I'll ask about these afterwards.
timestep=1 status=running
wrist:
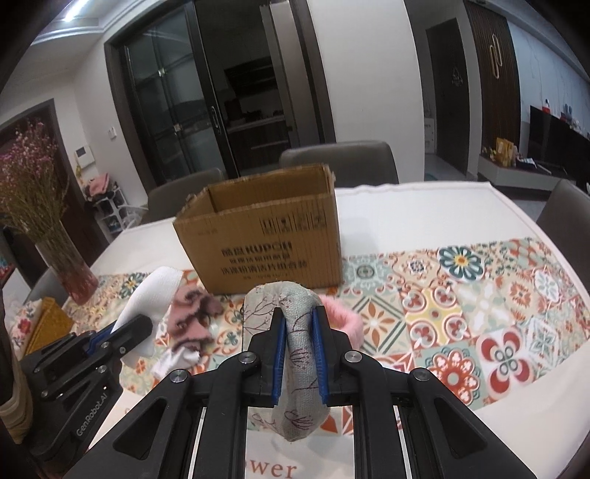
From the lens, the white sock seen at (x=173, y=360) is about 0.253m away.
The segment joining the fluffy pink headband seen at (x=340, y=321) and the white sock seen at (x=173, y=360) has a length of 0.231m.
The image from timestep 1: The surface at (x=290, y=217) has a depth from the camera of 0.272m.
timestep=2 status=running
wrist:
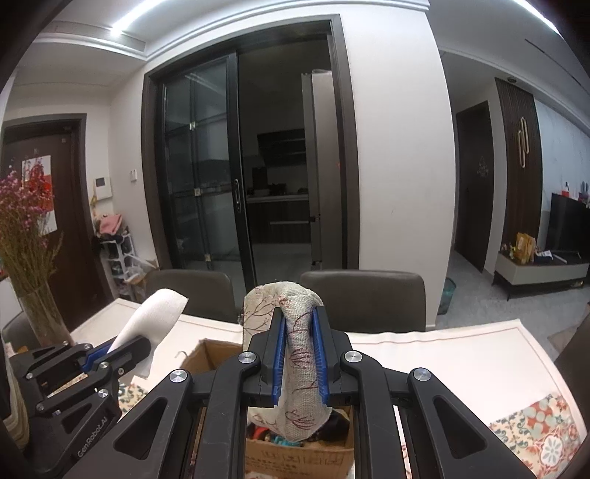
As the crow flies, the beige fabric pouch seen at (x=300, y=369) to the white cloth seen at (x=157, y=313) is 0.119m.
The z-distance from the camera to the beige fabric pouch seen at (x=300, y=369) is 0.101m.
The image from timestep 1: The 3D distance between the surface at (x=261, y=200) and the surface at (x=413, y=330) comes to 0.334m.
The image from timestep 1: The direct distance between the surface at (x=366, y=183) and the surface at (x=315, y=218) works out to 0.462m.
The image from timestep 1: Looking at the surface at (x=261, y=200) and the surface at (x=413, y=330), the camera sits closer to the surface at (x=413, y=330).
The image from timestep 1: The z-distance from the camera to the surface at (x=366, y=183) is 0.654m.
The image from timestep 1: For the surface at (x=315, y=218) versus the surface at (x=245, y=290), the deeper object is the surface at (x=245, y=290).
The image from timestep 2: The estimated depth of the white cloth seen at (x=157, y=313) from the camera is 0.146m.
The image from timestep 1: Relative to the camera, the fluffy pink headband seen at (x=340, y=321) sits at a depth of 0.253m.
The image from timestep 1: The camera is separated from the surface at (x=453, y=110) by 2.025m.
